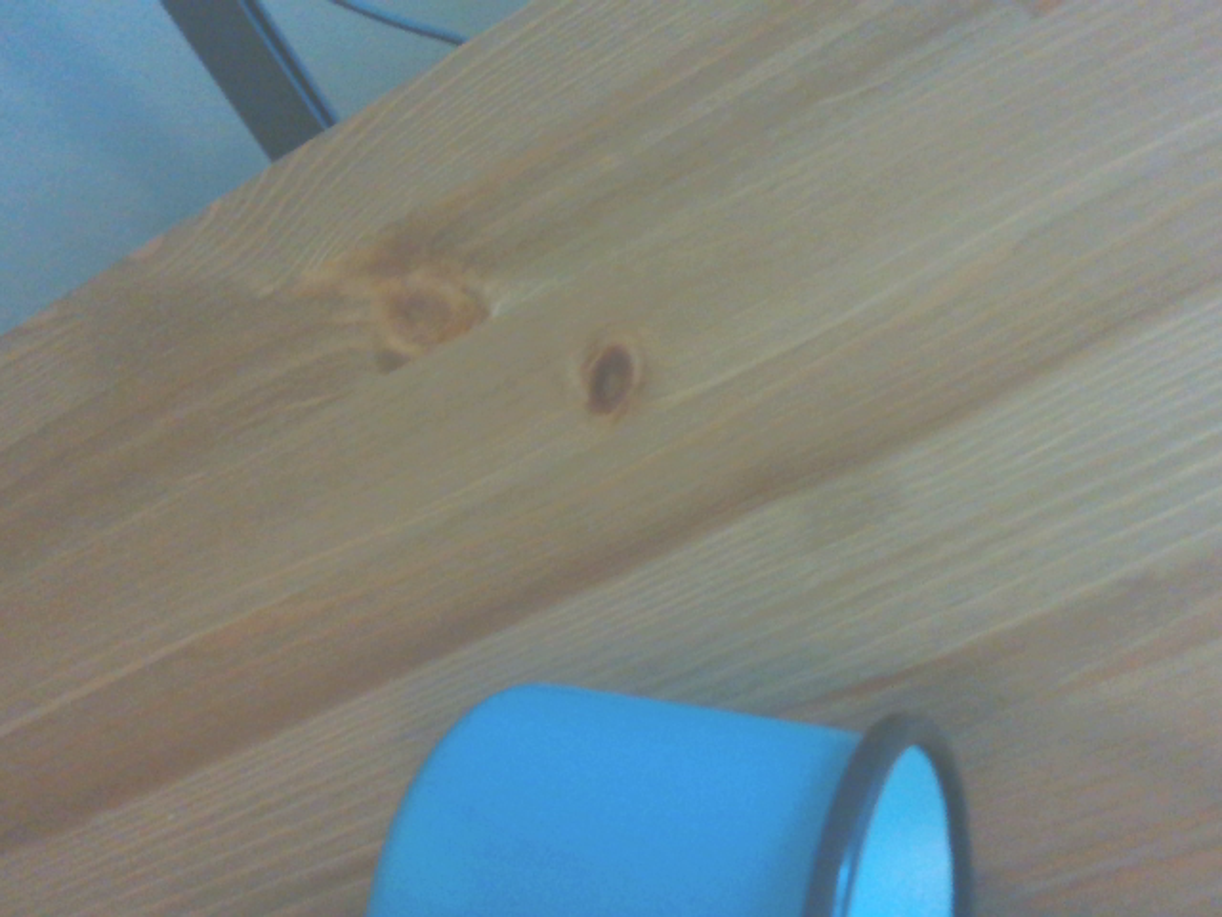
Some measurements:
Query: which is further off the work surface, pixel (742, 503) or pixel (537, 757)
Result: pixel (537, 757)
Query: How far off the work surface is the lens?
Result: around 24.0 centimeters
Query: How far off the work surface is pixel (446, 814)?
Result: around 7.1 centimeters
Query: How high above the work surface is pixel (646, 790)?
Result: around 6.9 centimeters
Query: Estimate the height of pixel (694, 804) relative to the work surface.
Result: around 7.1 centimeters
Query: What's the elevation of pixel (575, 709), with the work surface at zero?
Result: around 5.6 centimeters
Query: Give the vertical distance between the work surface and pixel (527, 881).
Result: around 7.4 centimeters
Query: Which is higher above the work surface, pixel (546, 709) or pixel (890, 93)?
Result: pixel (546, 709)
